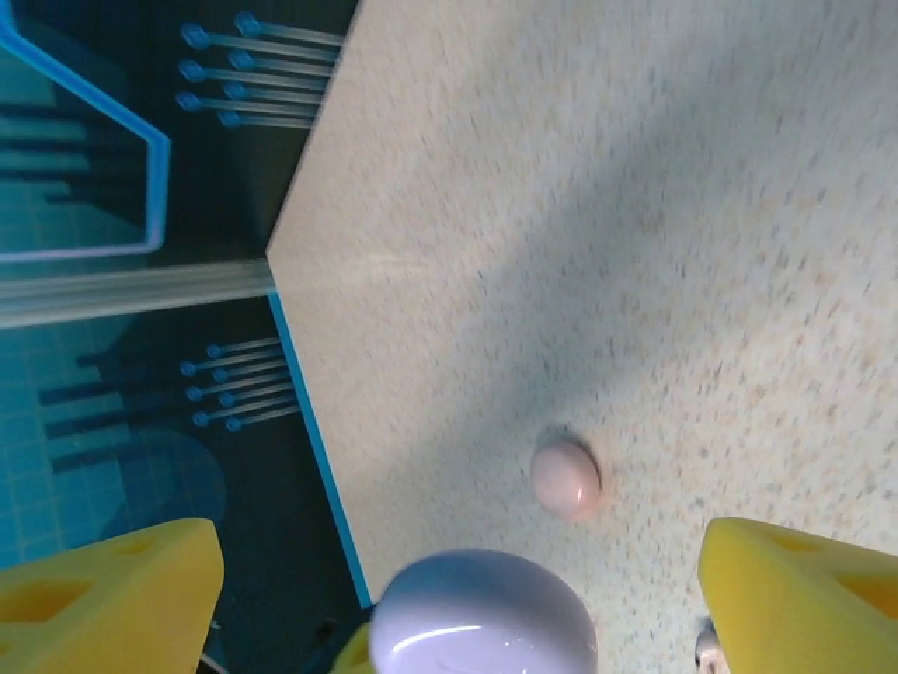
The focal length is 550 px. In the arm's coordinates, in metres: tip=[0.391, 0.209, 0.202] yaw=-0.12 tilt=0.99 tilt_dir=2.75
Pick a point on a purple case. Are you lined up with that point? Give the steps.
Purple case: pixel (484, 615)
Where the gripper would land if lowered vertically: (896, 364)
Error right in the image ≈ -0.004 m
Error up in the image ≈ -0.020 m
Image right, in the arm's axes = (cos(yaw), sin(yaw)) = (cos(-0.12), sin(-0.12)) = (0.993, -0.120)
Image up, in the arm's axes = (-sin(yaw), cos(yaw)) = (0.120, 0.993)
Move = error right × image right + error up × image up = -0.004 × (0.993, -0.120) + (-0.020) × (0.120, 0.993) = (-0.006, -0.019) m
New position = tip + move = (0.391, 0.209) + (-0.006, -0.019) = (0.385, 0.190) m
Length of the move = √((-0.006)² + (-0.019)²) = 0.01992 m
Lined up (within 0.02 m)? 0.01992 < 0.02, so yes
